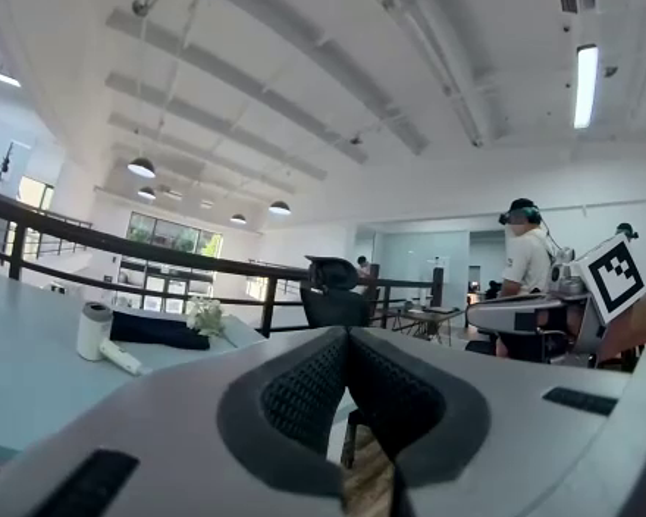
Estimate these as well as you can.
In terms of distance to the camera, between the spot at (401, 197) and the spot at (344, 77) the larger belongs to the spot at (401, 197).
From the viewpoint of this photo, the spot at (360, 118) is 3.38 meters away.
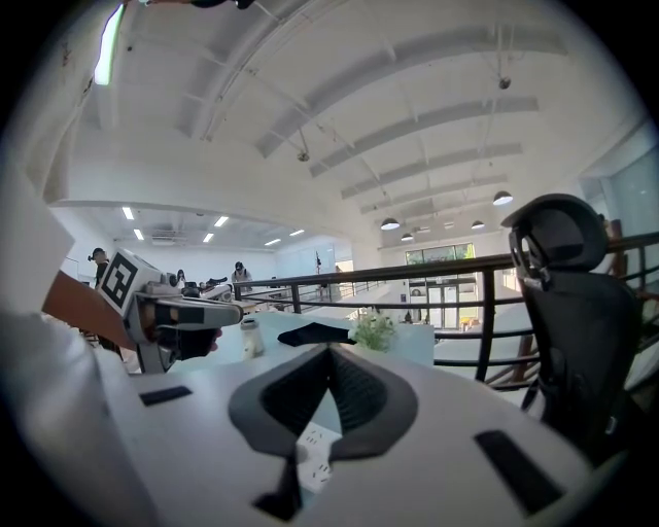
In terms of distance to the camera, between the spot at (250, 337) and the spot at (466, 210) the larger belongs to the spot at (466, 210).
From the viewpoint of this photo, the spot at (273, 157) is 2.85 meters away.
